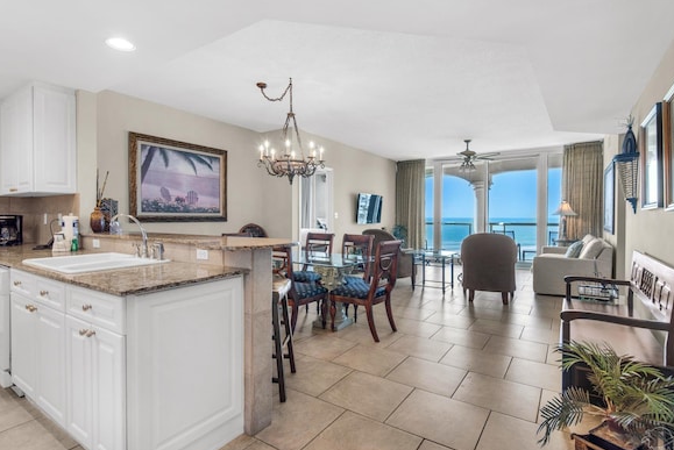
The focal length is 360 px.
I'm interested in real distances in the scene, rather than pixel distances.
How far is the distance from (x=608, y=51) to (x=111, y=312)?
301 cm

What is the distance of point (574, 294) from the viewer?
496 centimetres

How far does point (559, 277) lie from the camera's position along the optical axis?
5030mm

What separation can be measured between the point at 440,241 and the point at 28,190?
7.93 metres

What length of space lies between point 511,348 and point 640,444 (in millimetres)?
1902

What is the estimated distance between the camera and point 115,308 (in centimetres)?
148

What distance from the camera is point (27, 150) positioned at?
122 inches

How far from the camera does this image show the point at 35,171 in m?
3.07

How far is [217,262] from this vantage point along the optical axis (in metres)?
2.04

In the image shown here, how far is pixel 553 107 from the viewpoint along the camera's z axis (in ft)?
10.4

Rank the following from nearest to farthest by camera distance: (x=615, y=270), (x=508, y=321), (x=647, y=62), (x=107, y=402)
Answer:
(x=107, y=402) → (x=647, y=62) → (x=508, y=321) → (x=615, y=270)

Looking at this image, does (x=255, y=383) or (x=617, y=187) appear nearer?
(x=255, y=383)

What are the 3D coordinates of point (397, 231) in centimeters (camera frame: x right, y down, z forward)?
(150, 17, 876)

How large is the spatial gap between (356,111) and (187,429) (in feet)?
13.5

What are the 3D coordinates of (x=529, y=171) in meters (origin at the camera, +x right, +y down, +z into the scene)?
(4.26, -1.19, 7.80)

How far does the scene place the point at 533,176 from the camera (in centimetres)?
772

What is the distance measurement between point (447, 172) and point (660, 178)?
689 cm

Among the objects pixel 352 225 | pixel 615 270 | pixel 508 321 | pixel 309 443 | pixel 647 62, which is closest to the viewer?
pixel 309 443

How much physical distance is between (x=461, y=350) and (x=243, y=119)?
410 cm

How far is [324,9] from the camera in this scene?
188 cm

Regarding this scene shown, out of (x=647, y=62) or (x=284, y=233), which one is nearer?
(x=647, y=62)

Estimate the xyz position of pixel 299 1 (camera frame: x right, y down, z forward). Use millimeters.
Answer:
(-188, -1142, 1819)

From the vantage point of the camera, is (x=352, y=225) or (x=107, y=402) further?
(x=352, y=225)
